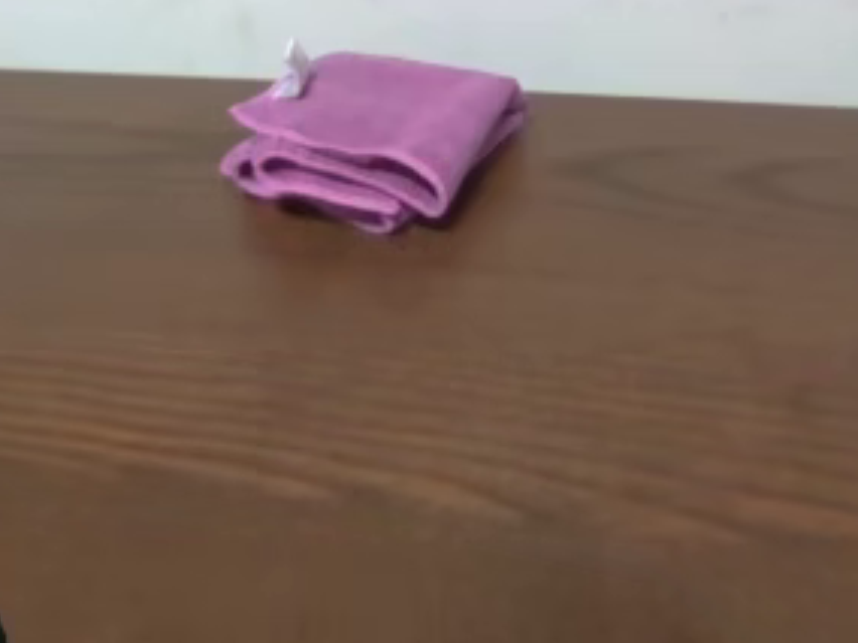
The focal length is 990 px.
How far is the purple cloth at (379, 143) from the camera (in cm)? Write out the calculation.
Actual span ~ 11.7 cm
Endpoints: (238, 120), (479, 160)
Span in pixels = sqrt((479 - 238)**2 + (160 - 120)**2) = 244 px
Depth = focal length * actual span / span in pixels = 990 * 11.7 / 244 = 47.5 cm
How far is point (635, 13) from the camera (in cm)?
60.4
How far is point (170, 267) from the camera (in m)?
0.454
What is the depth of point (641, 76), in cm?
62.5
